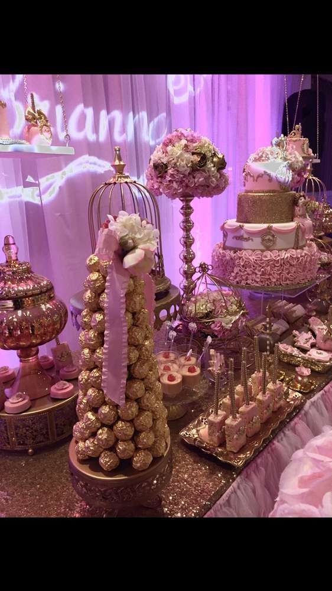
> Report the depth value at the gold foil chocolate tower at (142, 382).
About 75.5 cm.
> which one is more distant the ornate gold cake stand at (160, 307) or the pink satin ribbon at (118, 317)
The ornate gold cake stand.
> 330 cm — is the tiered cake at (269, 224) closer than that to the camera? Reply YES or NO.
YES.
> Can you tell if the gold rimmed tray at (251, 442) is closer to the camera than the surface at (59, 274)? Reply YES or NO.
YES.
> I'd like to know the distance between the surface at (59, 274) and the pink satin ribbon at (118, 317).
About 97.3 cm.
